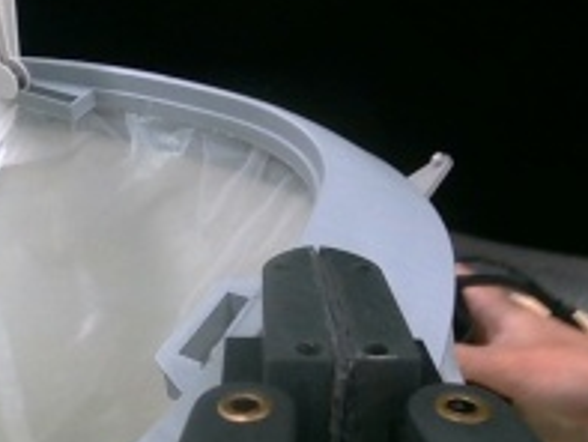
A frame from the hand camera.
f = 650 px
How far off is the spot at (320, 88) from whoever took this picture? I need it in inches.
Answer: Roughly 47 inches
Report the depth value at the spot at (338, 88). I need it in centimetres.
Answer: Roughly 120 centimetres
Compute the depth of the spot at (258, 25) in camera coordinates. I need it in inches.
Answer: Roughly 46 inches
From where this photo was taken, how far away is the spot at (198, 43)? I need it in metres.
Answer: Roughly 1.20 metres
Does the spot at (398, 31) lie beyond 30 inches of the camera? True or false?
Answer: True
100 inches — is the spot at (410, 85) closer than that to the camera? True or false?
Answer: True
